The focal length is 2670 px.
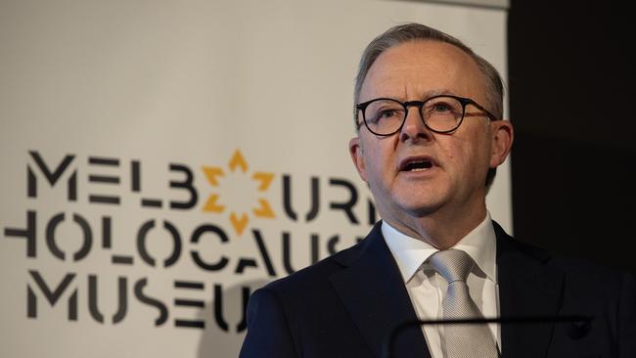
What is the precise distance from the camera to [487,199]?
7910mm

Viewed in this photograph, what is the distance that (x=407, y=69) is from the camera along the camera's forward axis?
5.95m

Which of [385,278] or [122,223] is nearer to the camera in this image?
[385,278]

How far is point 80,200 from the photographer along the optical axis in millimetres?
6910

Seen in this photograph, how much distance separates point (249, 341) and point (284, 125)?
201 cm

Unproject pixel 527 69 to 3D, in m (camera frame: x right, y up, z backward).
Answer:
(0.76, 0.40, -9.70)

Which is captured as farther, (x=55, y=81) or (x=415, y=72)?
(x=55, y=81)

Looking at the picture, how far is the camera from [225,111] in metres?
7.32

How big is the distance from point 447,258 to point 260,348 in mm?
534

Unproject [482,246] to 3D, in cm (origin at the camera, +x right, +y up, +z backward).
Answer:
(36, -15, -587)

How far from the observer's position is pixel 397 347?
5316 mm

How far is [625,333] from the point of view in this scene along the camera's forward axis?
214 inches

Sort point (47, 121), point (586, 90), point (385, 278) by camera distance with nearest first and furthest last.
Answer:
point (385, 278) → point (47, 121) → point (586, 90)

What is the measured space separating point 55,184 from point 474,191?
1341 millimetres

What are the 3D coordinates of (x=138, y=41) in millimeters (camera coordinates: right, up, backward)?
(-485, 371, -7211)

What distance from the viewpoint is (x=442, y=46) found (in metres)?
6.07

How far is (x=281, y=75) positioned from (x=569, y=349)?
7.52 feet

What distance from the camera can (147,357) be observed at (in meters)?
6.85

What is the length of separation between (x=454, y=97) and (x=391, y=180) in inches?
10.3

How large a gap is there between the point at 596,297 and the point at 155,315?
5.39 ft

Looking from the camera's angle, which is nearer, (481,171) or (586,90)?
(481,171)

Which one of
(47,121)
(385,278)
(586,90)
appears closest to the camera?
(385,278)

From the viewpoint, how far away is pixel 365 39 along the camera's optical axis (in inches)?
306
